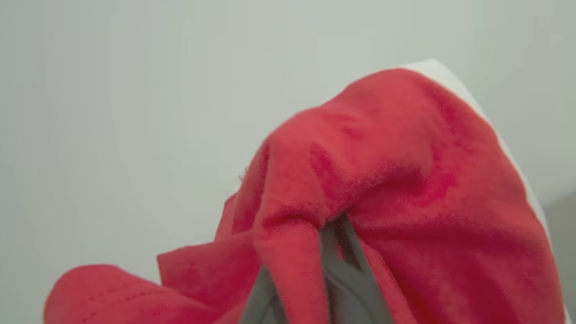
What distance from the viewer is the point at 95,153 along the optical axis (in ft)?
1.35

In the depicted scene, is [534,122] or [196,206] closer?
[196,206]

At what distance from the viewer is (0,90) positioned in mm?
368

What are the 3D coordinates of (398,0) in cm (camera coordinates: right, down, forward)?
(16.1, -23.5, 55.5)

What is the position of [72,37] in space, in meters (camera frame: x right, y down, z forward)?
(-0.208, -0.120, 0.388)

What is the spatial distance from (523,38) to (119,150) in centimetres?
70.2

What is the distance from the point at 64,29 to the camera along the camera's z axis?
15.11 inches

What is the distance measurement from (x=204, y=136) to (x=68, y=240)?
0.569 ft

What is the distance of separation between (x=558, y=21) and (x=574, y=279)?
538 millimetres

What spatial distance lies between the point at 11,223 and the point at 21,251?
0.096 ft

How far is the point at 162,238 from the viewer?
0.45 metres

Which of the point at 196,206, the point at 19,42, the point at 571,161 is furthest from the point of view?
the point at 571,161

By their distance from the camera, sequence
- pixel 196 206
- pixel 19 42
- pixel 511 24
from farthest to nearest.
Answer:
pixel 511 24 → pixel 196 206 → pixel 19 42

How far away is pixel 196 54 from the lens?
0.44m

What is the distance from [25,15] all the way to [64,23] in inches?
1.24

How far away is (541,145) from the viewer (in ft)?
2.51

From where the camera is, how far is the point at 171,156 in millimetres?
445

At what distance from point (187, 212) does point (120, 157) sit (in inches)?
3.75

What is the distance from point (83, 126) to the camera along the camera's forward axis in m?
0.40

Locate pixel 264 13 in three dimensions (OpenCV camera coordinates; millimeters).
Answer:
(-28, -177, 470)

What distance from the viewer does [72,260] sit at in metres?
0.41

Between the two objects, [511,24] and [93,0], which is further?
[511,24]

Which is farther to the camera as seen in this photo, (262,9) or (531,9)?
(531,9)
